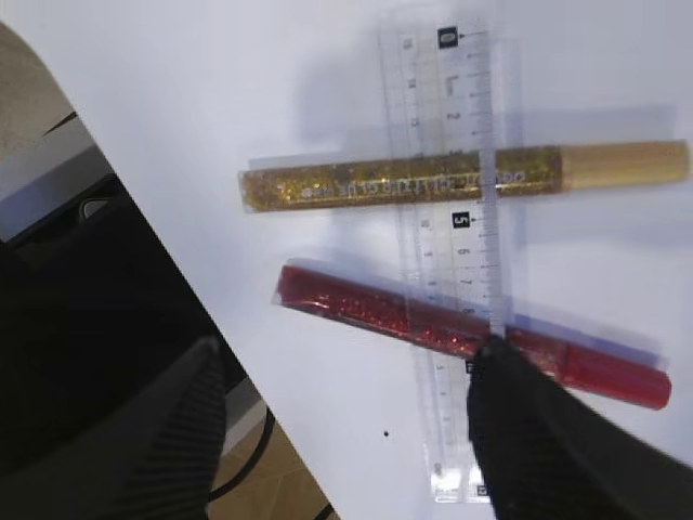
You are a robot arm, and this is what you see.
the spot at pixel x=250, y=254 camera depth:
19 cm
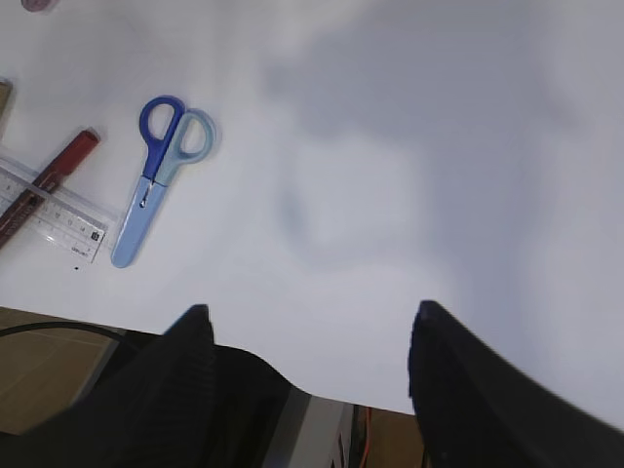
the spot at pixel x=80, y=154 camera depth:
32 cm
